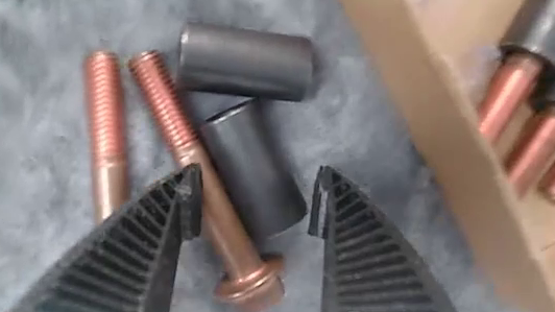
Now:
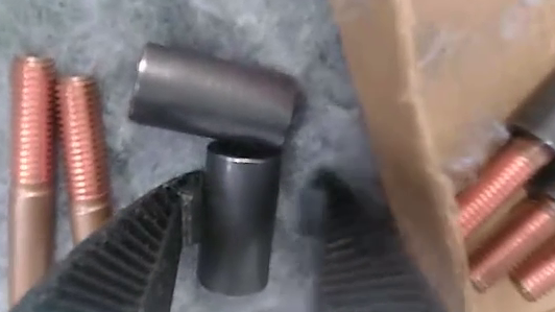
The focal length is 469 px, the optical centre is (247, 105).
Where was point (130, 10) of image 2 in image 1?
[165, 6]
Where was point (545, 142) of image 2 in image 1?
[533, 52]
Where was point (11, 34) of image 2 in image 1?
[73, 39]
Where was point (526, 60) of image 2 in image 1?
out of view
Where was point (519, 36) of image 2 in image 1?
out of view
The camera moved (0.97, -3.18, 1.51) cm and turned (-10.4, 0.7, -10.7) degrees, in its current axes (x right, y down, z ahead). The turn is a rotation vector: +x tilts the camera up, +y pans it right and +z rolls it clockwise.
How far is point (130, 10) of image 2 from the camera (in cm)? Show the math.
Match in image 1: (165, 6)
Lens distortion: small
Corrected for the turn = (165, 6) rotated by (10.4, -0.7, 10.7) degrees = (183, -103)
Parallax in y = -103 - 10 = -113 px
Pixels from centre = -103 - 105 = -208 px
Depth = (focal length × move down - pixels from centre × move ahead) / parallax = (469 × (-3.18) - (-208) × 1.51) / (-113) = (-1491.42 - (-314.08)) / (-113) = -1177.34 / (-113) = 10.4 cm
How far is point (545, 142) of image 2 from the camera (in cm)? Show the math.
Match in image 1: (533, 52)
Lens distortion: small
Corrected for the turn = (533, 52) rotated by (10.4, -0.7, 10.7) degrees = (546, 20)
Parallax in y = 20 - 142 = -122 px
Pixels from centre = 20 - 105 = -85 px
Depth = (focal length × move down - pixels from centre × move ahead) / parallax = (469 × (-3.18) - (-85) × 1.51) / (-122) = (-1491.42 - (-128.35)) / (-122) = -1363.07 / (-122) = 11.2 cm
